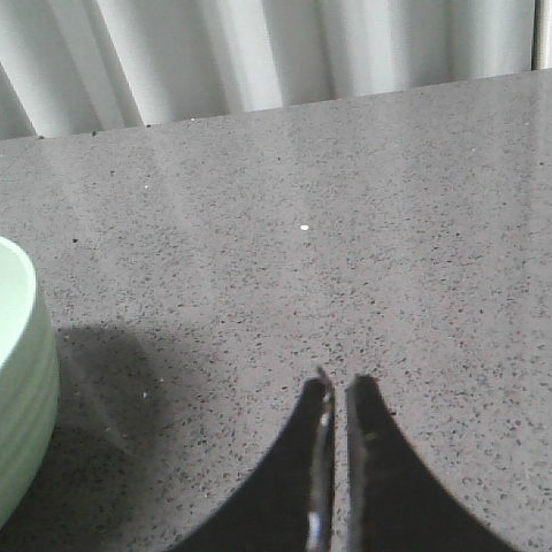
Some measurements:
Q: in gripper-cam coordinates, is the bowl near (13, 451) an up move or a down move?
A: down
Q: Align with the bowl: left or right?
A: left
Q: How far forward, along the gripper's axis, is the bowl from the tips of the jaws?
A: ~7.3 centimetres
